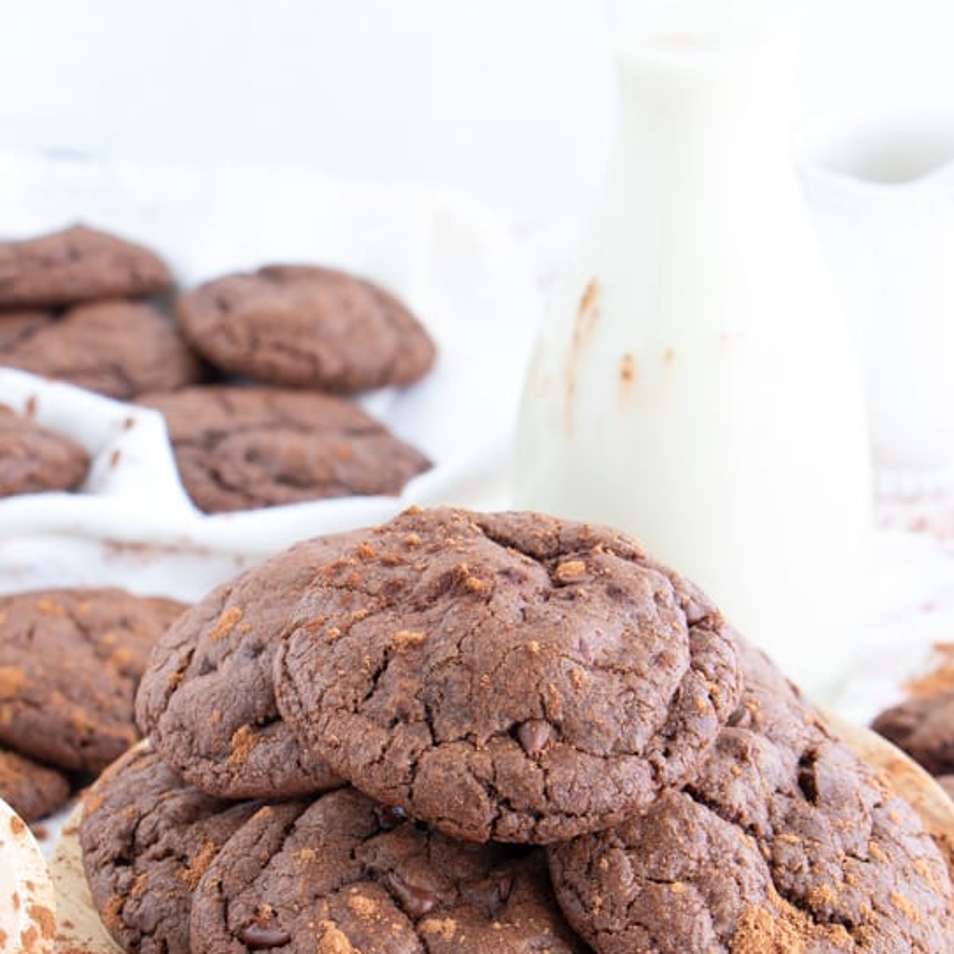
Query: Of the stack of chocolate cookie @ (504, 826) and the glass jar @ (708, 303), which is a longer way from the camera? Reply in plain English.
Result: Between the stack of chocolate cookie @ (504, 826) and the glass jar @ (708, 303), the greater distance from the camera belongs to the glass jar.
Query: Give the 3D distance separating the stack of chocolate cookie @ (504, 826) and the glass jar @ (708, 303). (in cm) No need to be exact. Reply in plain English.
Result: The estimated distance from the glass jar @ (708, 303) to the stack of chocolate cookie @ (504, 826) is 20 cm.
